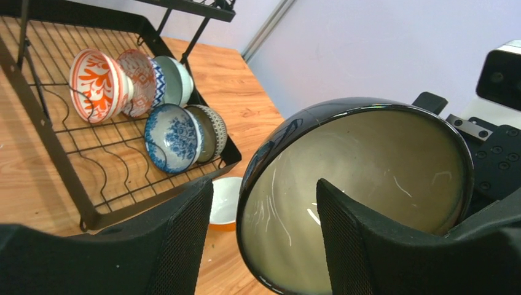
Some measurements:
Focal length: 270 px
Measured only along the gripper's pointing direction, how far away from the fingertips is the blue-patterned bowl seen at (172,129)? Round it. 25 cm
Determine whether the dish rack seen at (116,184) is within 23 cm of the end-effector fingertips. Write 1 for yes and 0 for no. 0
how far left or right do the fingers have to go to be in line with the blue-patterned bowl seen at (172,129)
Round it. Left: 17 cm
